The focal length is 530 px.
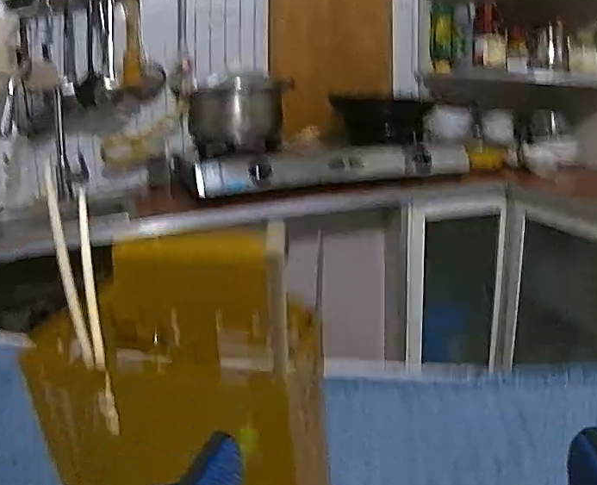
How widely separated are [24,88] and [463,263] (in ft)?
4.09

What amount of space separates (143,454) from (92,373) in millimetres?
47

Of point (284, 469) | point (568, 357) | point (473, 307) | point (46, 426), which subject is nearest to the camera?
point (284, 469)

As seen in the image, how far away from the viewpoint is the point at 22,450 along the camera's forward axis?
0.36m

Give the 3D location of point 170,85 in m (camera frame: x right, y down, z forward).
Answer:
(-0.402, -0.475, 1.540)

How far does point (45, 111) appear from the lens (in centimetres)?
140.7

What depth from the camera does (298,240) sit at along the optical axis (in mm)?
1246

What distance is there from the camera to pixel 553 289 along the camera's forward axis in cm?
125.0

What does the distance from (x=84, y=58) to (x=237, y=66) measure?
1.571 feet

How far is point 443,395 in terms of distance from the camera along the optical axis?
1.346 ft

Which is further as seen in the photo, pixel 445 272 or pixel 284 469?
pixel 445 272

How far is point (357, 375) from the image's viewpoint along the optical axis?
17.75 inches

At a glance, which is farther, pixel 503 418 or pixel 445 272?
pixel 445 272

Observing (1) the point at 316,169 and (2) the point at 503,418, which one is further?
(1) the point at 316,169

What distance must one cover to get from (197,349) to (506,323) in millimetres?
1290

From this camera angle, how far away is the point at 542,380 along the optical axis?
41.4 centimetres

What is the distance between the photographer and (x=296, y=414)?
0.744ft

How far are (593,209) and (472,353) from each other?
0.59 meters

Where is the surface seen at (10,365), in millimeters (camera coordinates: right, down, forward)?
(-311, 119, 494)

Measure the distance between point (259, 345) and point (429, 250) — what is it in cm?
107.5

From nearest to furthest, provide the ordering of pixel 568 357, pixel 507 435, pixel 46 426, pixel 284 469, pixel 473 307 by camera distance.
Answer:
pixel 284 469 → pixel 46 426 → pixel 507 435 → pixel 568 357 → pixel 473 307

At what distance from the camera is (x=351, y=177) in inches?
49.58

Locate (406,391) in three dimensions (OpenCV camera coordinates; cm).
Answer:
(8.8, 12.4, 42.2)
